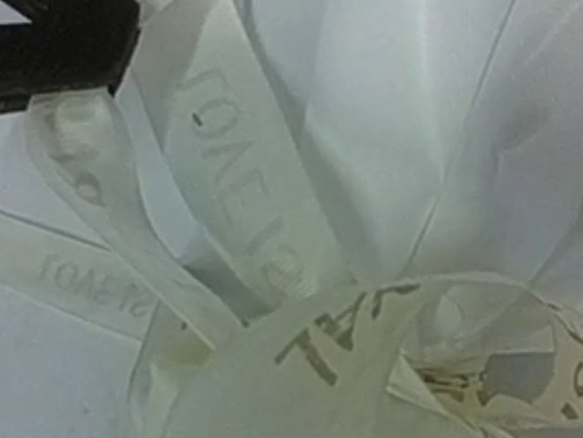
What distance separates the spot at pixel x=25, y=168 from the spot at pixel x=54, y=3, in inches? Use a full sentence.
The distance from the spot at pixel x=25, y=168 to the spot at pixel x=54, y=3 is 5.8 in.
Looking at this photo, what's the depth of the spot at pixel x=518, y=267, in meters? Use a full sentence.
Seen from the camera, the spot at pixel x=518, y=267 lies at a depth of 0.165 m.
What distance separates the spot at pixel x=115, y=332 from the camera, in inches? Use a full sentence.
The spot at pixel x=115, y=332 lies at roughly 8.3 in from the camera.
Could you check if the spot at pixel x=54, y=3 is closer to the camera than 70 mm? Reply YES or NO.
NO.
